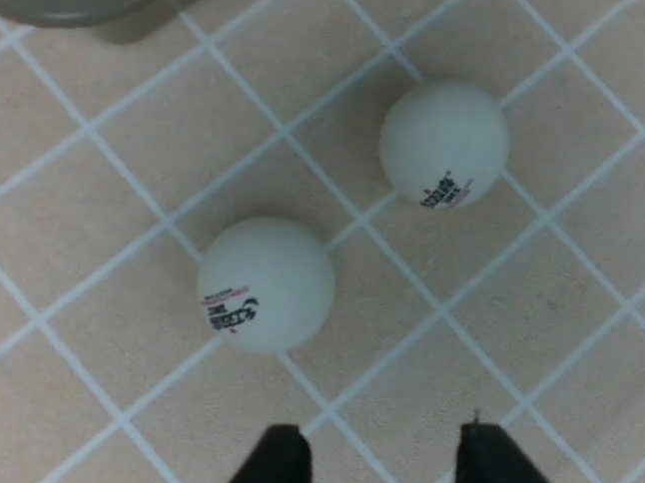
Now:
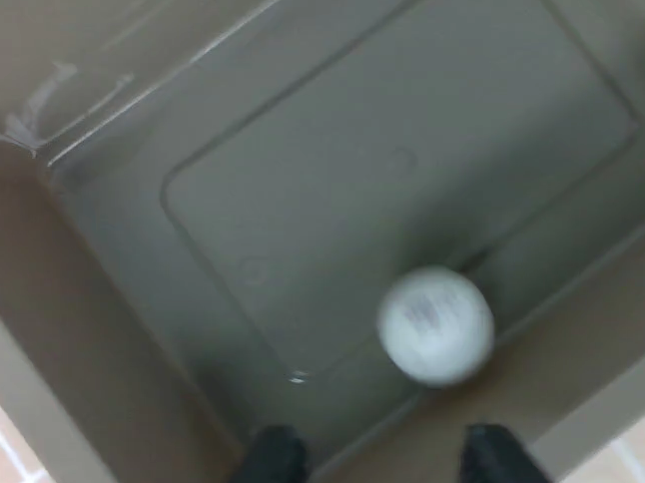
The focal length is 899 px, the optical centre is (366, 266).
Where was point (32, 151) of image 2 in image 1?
out of view
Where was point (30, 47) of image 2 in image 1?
out of view
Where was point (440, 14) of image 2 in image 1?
out of view
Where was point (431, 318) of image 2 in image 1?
out of view
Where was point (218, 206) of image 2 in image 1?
out of view
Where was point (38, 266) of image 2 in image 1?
out of view
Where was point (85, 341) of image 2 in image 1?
out of view
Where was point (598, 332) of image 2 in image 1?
out of view
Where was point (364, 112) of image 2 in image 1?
out of view
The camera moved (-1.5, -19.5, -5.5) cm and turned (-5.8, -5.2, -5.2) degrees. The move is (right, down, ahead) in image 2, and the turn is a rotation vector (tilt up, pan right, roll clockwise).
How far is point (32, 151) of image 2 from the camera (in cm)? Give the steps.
Same point in image 1: out of view, so can't triangulate
Estimated depth: about 34.1 cm
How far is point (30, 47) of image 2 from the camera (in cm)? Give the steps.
Same point in image 1: out of view, so can't triangulate
Estimated depth: about 29.0 cm
